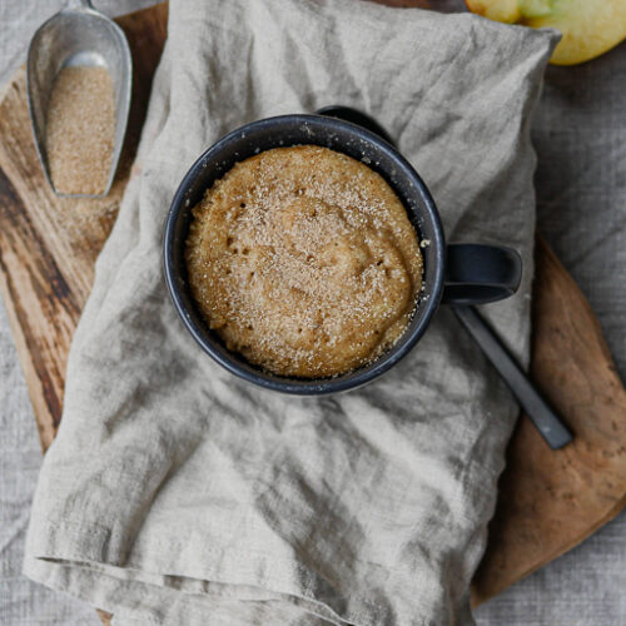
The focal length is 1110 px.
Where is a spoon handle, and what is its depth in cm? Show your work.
Position in the image: (515, 378)
Edge pixels: (458, 306), (565, 445)
Size in the image = √((565 - 458)² + (445 - 306)²) = 175 px
Physical size ≈ 7.0 cm
Depth = focal length · physical size / size in the image = 1110 · 7.0 / 175 = 44.4 cm
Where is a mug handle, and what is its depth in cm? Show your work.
Position in the image: (480, 273)
Edge pixels: (446, 278), (521, 267)
Size in the image = √((521 - 446)² + (278 - 267)²) = 76 px
Physical size ≈ 2.6 cm
Depth = focal length · physical size / size in the image = 1110 · 2.6 / 76 = 38.0 cm
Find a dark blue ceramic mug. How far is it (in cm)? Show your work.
Position in the image: (422, 214)
Edge pixels: (172, 202), (520, 277)
Size in the image = √((520 - 172)² + (277 - 202)²) = 356 px
Physical size ≈ 12.2 cm
Depth = focal length · physical size / size in the image = 1110 · 12.2 / 356 = 38.0 cm
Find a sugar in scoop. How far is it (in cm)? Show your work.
Position in the image: (80, 130)
Edge pixels: (78, 193), (84, 66)
Size in the image = √((84 - 78)² + (193 - 66)²) = 127 px
Physical size ≈ 5.4 cm
Depth = focal length · physical size / size in the image = 1110 · 5.4 / 127 = 47.2 cm
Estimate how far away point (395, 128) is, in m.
0.44
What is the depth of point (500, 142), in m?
0.44
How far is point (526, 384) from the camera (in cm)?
44.3
